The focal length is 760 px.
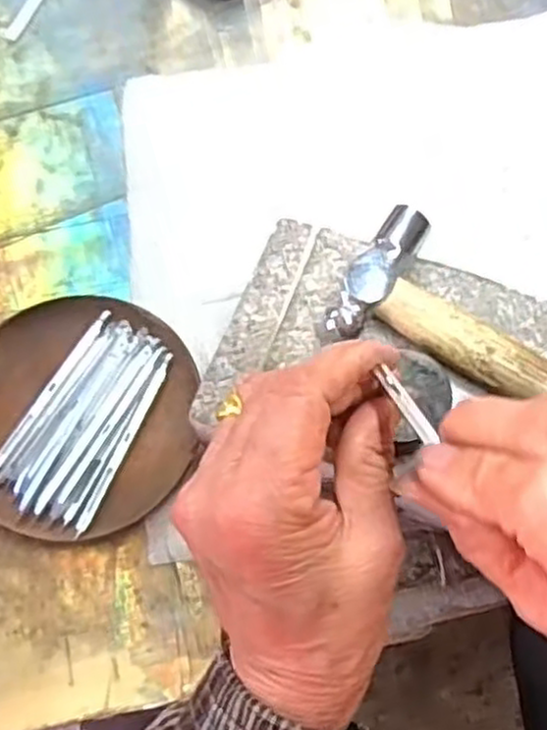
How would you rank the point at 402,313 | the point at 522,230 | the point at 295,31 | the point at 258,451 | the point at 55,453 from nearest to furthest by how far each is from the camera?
1. the point at 258,451
2. the point at 402,313
3. the point at 55,453
4. the point at 522,230
5. the point at 295,31

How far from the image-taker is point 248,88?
43.9 centimetres

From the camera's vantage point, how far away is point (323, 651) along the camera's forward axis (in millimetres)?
223

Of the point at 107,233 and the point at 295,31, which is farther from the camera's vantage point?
the point at 295,31

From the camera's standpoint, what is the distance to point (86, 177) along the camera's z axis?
415 mm

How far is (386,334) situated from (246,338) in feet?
0.19

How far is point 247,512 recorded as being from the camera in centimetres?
21.1

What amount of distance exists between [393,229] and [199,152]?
0.16 metres

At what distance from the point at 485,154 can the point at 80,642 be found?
322 mm

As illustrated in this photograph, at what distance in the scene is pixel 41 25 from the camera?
1.481 ft

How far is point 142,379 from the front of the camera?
36.0 cm

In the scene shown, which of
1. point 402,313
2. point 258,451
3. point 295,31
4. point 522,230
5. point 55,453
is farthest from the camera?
point 295,31

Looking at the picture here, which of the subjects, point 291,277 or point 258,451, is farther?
point 291,277

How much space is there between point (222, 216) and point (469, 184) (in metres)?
0.14

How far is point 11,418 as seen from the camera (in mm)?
366

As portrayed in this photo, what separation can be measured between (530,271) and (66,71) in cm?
27.9

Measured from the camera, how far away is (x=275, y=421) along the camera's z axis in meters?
0.22

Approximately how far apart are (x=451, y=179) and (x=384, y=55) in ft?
0.28

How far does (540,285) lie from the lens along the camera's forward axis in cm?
38.4

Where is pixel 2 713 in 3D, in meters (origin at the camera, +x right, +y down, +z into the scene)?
(-0.117, 0.151, 0.328)

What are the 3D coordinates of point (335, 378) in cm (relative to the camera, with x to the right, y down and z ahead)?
(1.9, 0.4, 22.9)

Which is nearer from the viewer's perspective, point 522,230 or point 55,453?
point 55,453

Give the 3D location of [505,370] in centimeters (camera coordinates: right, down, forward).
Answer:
(9.0, 0.2, 28.8)
